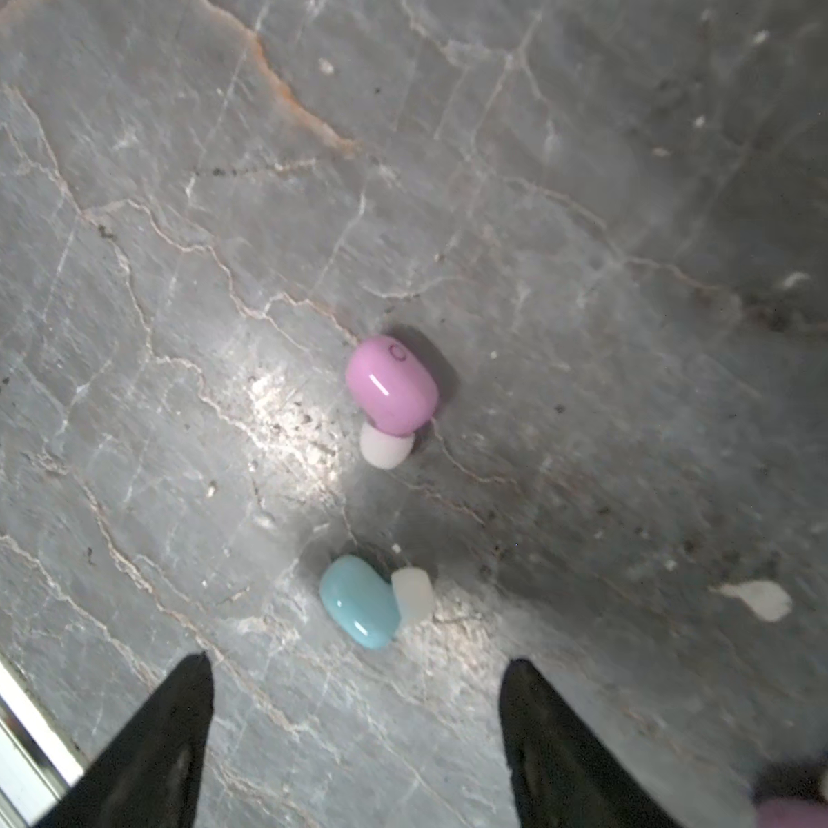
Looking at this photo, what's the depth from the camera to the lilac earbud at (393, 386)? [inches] About 3.7 in.
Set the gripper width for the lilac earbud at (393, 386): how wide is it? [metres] About 0.017 m.
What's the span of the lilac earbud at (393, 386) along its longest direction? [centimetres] It's 2.5 cm long.
